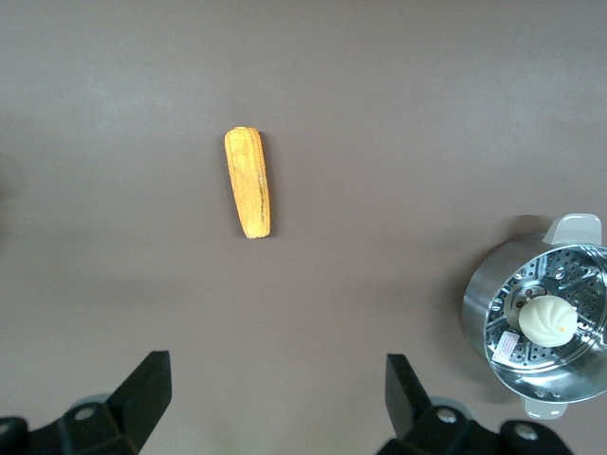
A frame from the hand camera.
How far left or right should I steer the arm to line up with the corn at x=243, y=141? Left by 6.9 cm
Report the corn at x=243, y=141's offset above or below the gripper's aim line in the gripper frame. Up by 13.7 cm
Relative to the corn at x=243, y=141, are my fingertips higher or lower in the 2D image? Lower
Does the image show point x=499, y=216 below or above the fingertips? Above
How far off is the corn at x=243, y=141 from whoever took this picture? Approx. 48.6 cm
